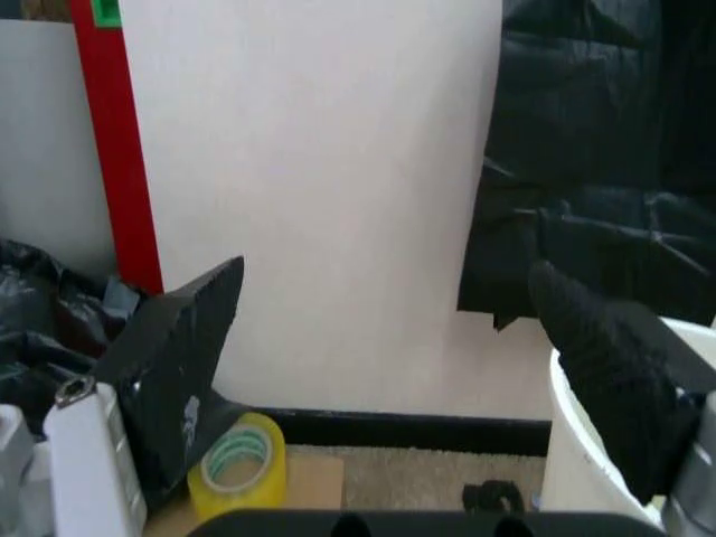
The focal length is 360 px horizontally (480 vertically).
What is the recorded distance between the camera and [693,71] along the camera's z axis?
38.3 cm

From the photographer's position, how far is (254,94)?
0.460m

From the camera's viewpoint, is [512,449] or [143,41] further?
[512,449]

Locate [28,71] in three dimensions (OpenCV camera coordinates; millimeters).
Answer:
(-582, -268, 624)

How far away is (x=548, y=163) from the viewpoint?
1.319 feet

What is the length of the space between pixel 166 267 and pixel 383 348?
1.116ft

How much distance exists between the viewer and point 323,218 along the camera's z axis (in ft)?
1.653

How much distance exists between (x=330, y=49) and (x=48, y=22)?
543 mm

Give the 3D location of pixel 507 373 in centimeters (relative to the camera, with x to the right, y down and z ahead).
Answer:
(23.0, 11.6, 56.5)

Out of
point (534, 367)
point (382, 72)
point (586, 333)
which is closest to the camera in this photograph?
point (586, 333)

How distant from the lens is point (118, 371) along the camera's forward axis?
7.3 cm

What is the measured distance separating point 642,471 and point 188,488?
0.500m

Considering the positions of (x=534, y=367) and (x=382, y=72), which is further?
(x=534, y=367)

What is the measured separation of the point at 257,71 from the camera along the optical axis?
452 millimetres

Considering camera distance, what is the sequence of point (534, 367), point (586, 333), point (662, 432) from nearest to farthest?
point (662, 432)
point (586, 333)
point (534, 367)

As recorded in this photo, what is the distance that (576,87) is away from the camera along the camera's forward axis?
0.381 metres

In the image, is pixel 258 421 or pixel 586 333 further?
pixel 258 421

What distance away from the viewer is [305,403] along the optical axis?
59.8 centimetres

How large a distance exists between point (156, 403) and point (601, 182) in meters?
0.478

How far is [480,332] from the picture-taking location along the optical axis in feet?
1.791

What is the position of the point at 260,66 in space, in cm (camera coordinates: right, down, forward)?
(-12.5, -19.5, 45.0)

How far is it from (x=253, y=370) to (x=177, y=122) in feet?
0.978

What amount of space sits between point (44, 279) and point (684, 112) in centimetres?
87.1
